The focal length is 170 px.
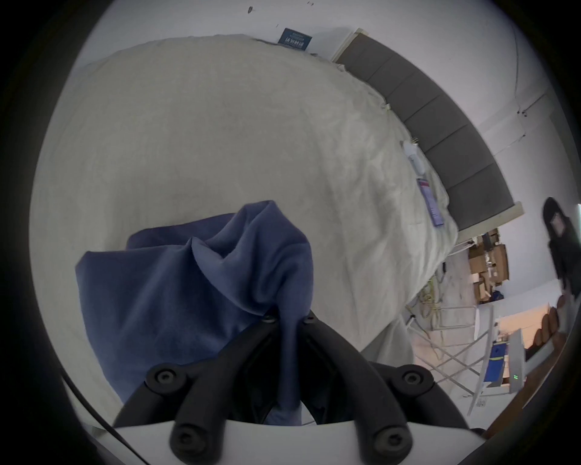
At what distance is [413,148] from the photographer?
442 millimetres

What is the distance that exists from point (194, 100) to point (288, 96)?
0.188 m

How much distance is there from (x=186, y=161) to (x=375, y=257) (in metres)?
0.285

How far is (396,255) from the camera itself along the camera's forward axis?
0.883 feet

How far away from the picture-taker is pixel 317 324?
8.5 cm

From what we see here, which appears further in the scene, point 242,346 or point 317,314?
point 317,314

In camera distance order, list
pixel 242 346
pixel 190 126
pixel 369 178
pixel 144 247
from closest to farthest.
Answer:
pixel 242 346
pixel 144 247
pixel 190 126
pixel 369 178

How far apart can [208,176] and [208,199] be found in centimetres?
2.9

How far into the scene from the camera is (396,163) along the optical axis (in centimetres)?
38.8

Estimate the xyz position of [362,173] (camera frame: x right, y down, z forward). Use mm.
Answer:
(136, -112, 294)

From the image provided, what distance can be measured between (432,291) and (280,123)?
1.774m

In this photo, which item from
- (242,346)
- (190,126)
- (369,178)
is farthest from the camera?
(369,178)

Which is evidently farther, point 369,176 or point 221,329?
point 369,176

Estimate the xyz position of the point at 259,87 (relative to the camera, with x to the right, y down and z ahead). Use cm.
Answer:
(-6.3, -28.8, 25.4)

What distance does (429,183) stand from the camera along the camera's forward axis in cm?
45.8

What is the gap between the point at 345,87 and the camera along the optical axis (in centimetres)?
44.7

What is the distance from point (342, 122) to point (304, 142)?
0.162 metres

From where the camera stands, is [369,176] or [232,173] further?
[369,176]

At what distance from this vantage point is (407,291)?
0.862 ft

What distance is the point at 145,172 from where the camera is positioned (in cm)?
13.5

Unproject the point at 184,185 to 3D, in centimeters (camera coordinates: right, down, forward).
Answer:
(-11.1, -5.0, 15.3)

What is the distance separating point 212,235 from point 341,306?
0.550 ft

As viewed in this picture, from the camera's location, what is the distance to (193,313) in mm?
120
